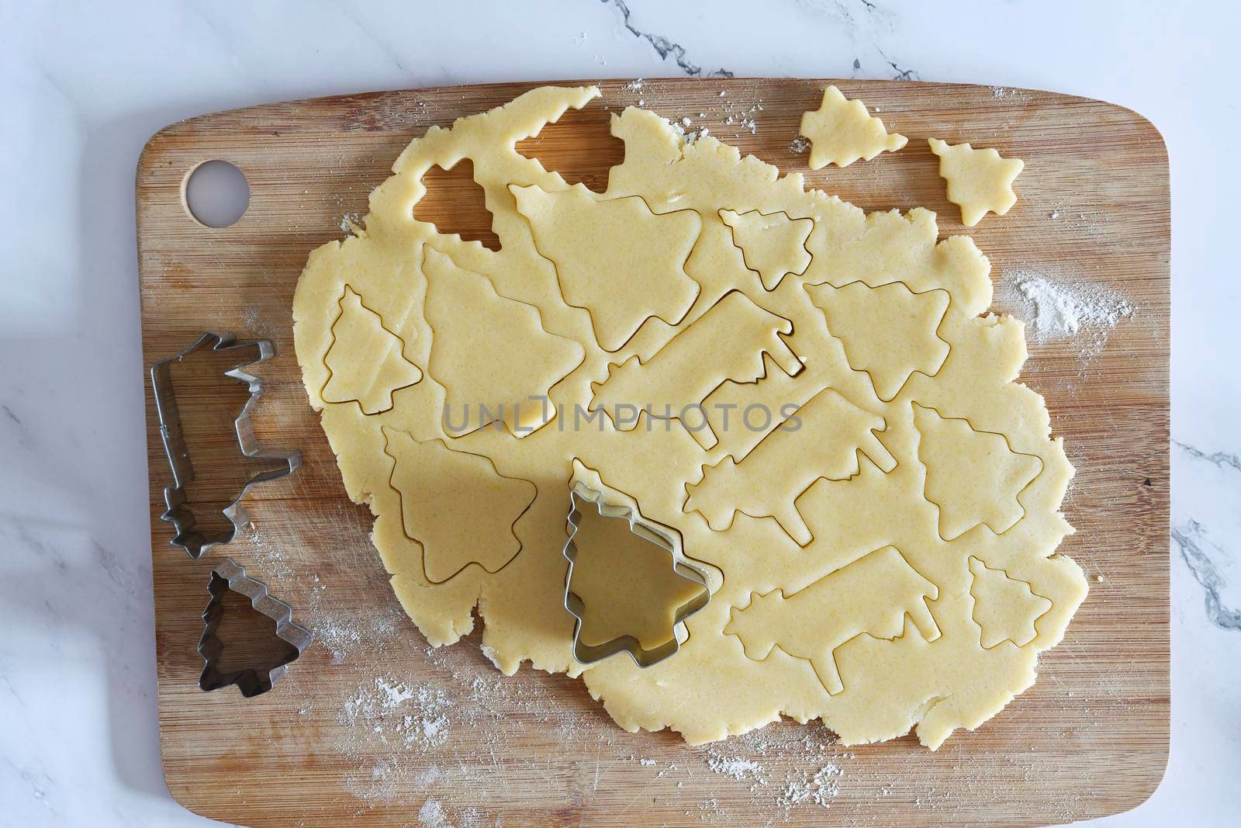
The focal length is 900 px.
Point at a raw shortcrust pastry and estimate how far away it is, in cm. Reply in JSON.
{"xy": [772, 504], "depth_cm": 35.3}
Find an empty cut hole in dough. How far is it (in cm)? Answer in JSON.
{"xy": [577, 147], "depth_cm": 35.8}
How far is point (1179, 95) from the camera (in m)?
0.364
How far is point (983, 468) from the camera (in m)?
0.348
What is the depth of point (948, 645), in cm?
35.3
